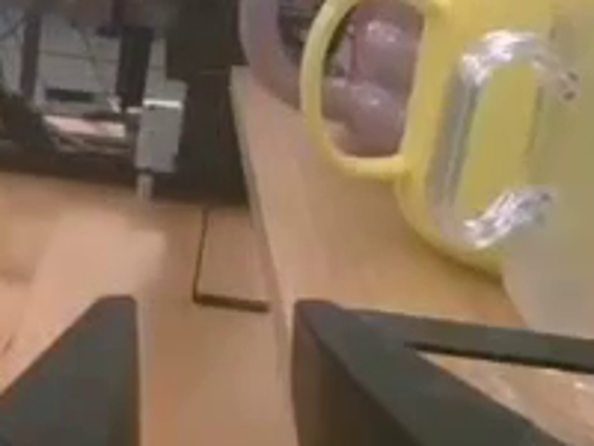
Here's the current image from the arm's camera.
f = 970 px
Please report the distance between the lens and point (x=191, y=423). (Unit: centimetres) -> About 47.1 centimetres from the camera.
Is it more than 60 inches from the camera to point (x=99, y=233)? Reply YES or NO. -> NO
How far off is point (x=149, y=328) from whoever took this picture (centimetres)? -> 56.0 centimetres from the camera.
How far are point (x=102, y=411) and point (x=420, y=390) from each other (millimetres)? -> About 28 millimetres apart.
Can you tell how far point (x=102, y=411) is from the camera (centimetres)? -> 7.6 centimetres.
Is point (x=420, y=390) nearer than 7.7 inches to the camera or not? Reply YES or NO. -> YES
